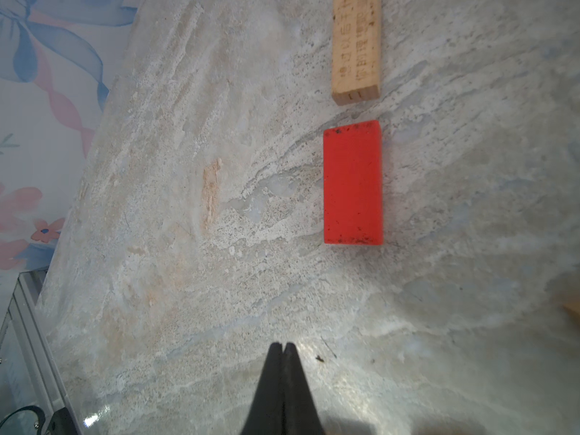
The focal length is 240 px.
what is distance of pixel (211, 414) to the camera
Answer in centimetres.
18.3 centimetres
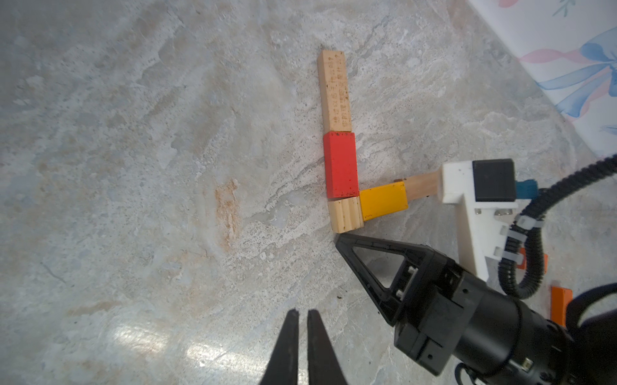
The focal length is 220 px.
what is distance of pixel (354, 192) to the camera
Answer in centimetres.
21.3 centimetres
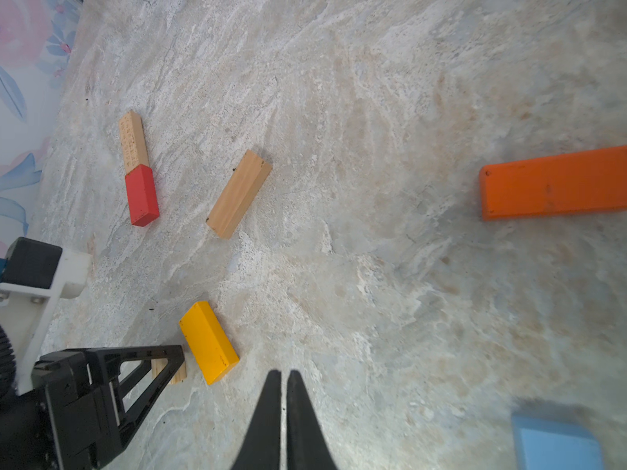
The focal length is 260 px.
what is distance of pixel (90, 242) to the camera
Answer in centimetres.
31.9 centimetres
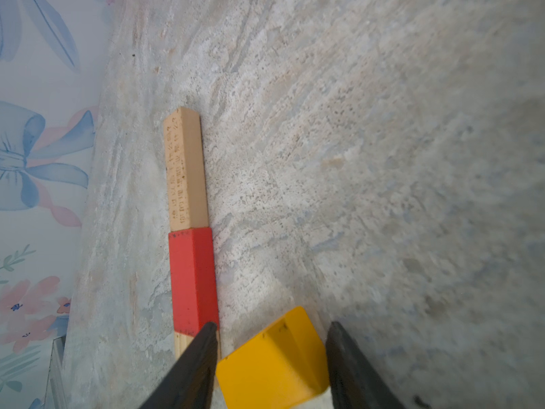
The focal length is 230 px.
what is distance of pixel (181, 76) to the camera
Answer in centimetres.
17.7 centimetres
